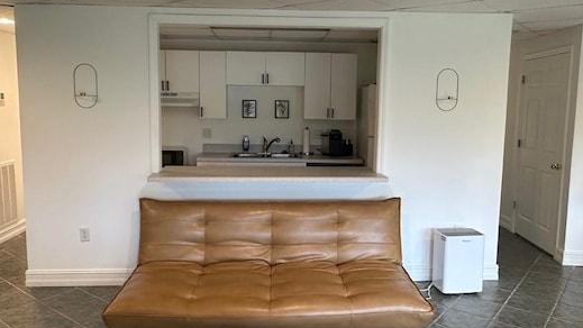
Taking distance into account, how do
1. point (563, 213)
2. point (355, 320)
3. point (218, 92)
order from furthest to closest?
1. point (218, 92)
2. point (563, 213)
3. point (355, 320)

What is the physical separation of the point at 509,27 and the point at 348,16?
51.7 inches

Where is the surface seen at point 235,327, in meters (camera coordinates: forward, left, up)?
(2.64, 0.34, -0.97)

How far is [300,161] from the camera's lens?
5.12 m

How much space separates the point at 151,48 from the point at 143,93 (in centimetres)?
36

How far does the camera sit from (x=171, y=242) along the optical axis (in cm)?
328

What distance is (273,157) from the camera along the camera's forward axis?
17.3 ft

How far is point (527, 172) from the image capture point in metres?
4.96

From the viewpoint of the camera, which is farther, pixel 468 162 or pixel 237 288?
pixel 468 162

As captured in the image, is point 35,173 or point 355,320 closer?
point 355,320

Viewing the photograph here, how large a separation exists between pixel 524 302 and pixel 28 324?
3565 millimetres

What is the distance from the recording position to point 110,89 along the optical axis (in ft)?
11.4

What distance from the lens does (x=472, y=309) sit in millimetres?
3266

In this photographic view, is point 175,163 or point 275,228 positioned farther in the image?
point 175,163

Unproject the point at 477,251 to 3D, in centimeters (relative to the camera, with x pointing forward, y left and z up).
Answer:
(346, -145, -68)

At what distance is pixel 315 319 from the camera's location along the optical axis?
264 cm

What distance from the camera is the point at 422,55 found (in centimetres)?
360

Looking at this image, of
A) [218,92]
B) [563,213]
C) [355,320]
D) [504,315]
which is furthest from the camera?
[218,92]

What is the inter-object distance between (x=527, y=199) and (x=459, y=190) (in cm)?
170

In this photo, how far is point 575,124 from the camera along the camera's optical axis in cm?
408

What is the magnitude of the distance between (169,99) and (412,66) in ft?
9.62

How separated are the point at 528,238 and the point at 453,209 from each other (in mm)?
1723

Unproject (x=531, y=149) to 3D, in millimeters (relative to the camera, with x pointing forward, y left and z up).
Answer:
(4873, -2637, 155)
